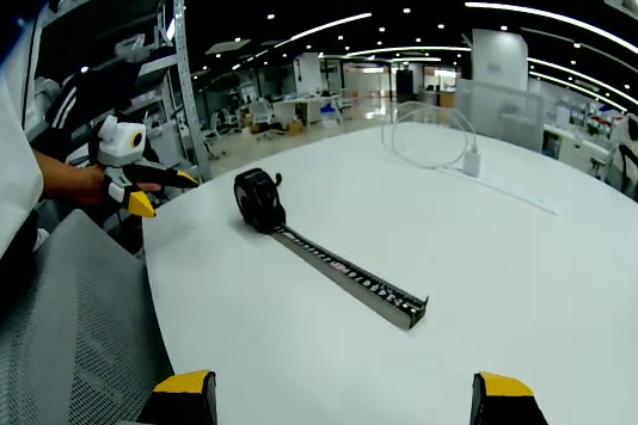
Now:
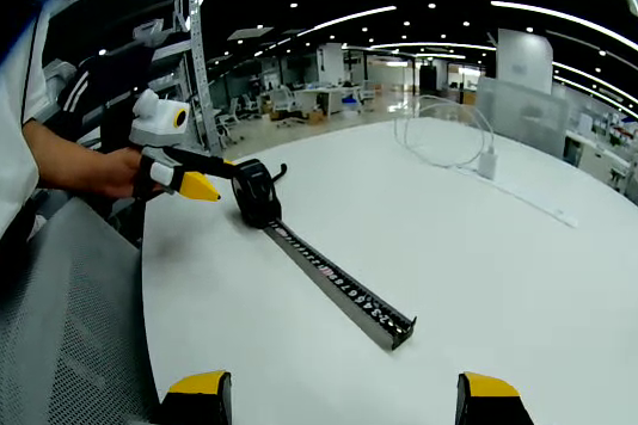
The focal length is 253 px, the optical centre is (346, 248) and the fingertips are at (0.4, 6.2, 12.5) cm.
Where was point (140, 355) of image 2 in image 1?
[160, 367]
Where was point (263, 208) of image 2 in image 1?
[268, 214]
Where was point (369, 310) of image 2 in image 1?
[384, 296]
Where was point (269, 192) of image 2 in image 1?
[273, 199]
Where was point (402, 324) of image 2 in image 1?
[416, 304]
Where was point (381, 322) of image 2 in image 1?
[397, 305]
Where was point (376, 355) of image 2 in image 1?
[395, 334]
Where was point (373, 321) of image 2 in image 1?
[389, 305]
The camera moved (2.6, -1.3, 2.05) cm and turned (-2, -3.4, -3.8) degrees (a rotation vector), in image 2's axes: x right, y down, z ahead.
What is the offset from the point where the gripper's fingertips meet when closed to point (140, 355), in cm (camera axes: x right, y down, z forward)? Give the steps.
Same point in image 1: (160, 367)
Lens distortion: too large to triangulate
Estimated depth ≈ 20.1 cm
Right of the camera ≈ -23.8 cm
Down from the camera ≈ 12.3 cm
From the fingertips = (right, down, depth) - fingertips = (-23.8, 12.3, 20.1) - (0.4, 6.2, 12.5) = (-24.2, 6.1, 7.6) cm
Between the fingers? no
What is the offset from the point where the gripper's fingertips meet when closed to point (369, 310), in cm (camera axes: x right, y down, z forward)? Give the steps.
Same point in image 1: (384, 296)
Lens distortion: small
With the camera's turn undone = (384, 296) rotated by (2, 3.4, 3.8) degrees = (396, 290)
Parallax in x = 396 - 369 = 27 px
Pixels from centre = 396 - 346 = 50 px
Depth = (focal length · move right - pixels from centre · move ahead) / parallax = (253 · 2.6 - 50 · 2.05) / 27 = (657.8 - 102.5) / 27 = 555.3 / 27 = 20.6 cm
Right of the camera ≈ 2.0 cm
Down from the camera ≈ 5.2 cm
From the fingertips = (right, down, depth) - fingertips = (2.0, 5.2, 20.6) - (0.4, 6.2, 12.5) = (1.6, -1.0, 8.1) cm
Between the fingers? no
